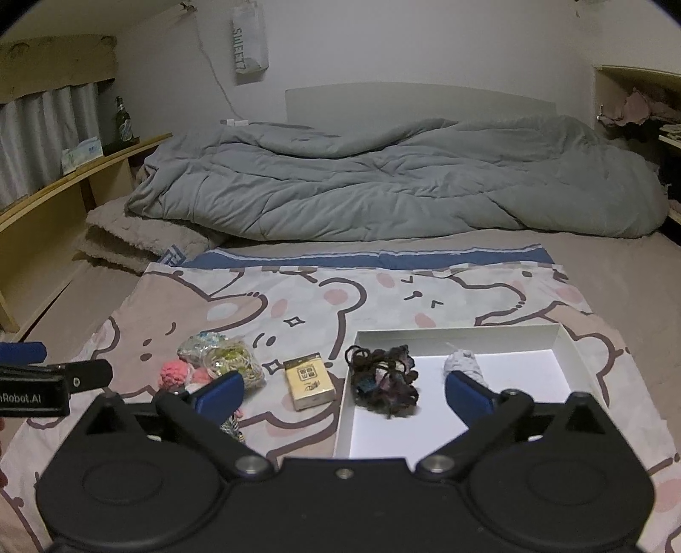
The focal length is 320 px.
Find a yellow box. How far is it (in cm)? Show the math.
Position in the image: (310, 385)
Edges: (289, 386), (329, 376)
Span in the image = √((329 − 289)² + (386 − 376)²) = 41 px
Real span ≈ 5.4 cm
Distance from the camera = focal length × real span ÷ span in the image = 320 × 5.4 ÷ 41 = 42.1 cm
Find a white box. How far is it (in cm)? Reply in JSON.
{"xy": [537, 360], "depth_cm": 40.7}
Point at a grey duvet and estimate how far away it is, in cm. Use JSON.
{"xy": [433, 177], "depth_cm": 81.9}
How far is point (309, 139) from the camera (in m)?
1.04
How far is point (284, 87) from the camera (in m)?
1.06
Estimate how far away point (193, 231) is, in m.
0.79
